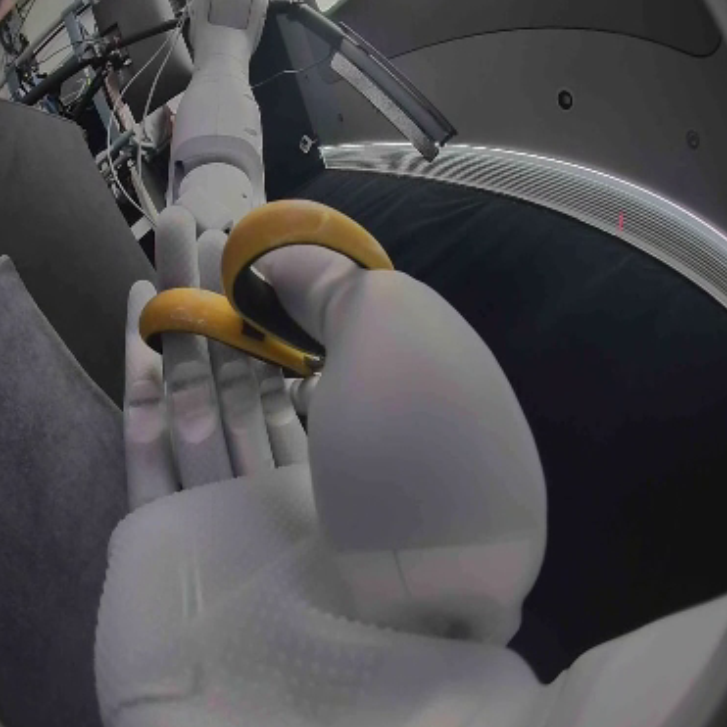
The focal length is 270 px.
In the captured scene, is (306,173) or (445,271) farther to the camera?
(306,173)

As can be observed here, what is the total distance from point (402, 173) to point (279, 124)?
1223 mm

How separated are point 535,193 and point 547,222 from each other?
0.148 meters

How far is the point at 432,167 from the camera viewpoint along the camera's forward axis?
1.527 m

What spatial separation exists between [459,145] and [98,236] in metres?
1.685

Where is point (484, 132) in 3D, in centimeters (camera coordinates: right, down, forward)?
(69.5, -96.8, 113.8)

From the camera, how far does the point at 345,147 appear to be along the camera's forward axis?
1977 millimetres

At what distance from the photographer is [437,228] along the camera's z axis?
130.9 centimetres

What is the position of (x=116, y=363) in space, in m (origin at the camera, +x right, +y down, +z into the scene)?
(-0.283, 0.007, 0.219)

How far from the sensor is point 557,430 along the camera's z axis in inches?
27.25

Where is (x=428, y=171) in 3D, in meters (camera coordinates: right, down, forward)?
(0.468, -1.024, 1.582)

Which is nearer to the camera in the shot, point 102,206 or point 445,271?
point 102,206

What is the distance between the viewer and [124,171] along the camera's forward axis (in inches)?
36.16

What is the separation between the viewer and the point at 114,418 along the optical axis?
0.593ft

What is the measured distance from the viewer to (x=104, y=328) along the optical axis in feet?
0.708

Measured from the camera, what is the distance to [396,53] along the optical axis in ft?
3.747

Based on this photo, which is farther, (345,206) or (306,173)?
(306,173)

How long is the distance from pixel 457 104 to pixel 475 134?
0.539 ft

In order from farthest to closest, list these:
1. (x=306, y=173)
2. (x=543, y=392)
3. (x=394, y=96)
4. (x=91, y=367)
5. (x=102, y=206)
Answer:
1. (x=306, y=173)
2. (x=543, y=392)
3. (x=394, y=96)
4. (x=102, y=206)
5. (x=91, y=367)

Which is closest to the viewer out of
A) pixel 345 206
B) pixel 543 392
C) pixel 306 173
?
pixel 543 392

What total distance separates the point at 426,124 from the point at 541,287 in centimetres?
72.8

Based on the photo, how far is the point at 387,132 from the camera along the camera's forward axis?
160.0cm

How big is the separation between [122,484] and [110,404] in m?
0.070
